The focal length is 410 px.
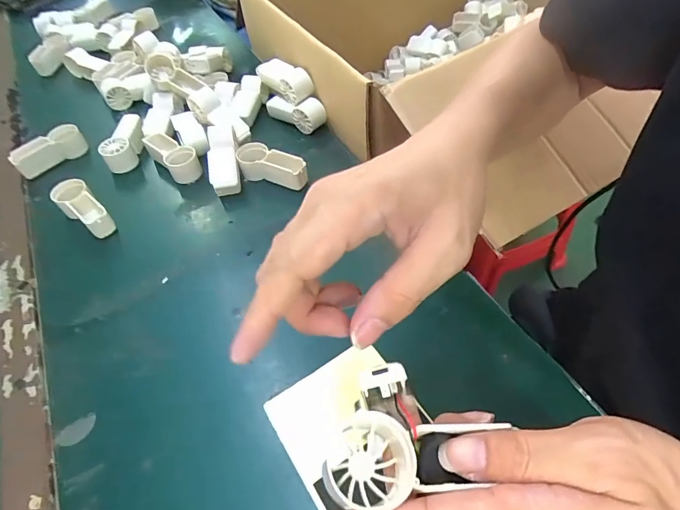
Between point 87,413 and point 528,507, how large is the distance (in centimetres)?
35.4

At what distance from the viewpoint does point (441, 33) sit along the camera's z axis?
3.023 feet

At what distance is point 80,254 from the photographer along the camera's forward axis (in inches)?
18.82

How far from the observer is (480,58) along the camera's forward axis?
459 mm

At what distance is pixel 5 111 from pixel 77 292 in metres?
0.470

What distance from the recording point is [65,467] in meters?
0.332

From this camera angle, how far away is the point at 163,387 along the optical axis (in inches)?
14.43

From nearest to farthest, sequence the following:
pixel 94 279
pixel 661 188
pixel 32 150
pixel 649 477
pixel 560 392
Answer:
1. pixel 649 477
2. pixel 661 188
3. pixel 560 392
4. pixel 94 279
5. pixel 32 150

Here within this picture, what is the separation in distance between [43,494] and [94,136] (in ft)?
1.762

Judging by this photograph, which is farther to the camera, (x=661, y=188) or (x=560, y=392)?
(x=560, y=392)

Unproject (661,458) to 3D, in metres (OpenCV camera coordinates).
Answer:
(0.132, 0.083, 0.169)

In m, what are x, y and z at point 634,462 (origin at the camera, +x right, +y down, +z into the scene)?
(0.116, 0.082, 0.164)

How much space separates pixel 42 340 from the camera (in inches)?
15.98

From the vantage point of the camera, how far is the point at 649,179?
0.885 ft

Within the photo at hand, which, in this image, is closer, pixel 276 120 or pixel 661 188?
pixel 661 188

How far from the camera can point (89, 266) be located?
0.467m

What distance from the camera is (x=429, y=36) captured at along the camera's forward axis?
911 millimetres

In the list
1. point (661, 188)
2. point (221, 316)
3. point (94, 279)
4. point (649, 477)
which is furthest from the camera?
point (94, 279)

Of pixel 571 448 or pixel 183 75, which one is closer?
pixel 571 448

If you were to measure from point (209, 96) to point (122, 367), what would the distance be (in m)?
0.369

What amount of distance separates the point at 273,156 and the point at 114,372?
289mm

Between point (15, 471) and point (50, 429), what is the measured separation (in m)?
0.035

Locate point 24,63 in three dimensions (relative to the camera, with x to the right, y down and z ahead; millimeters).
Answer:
(-584, -354, 765)
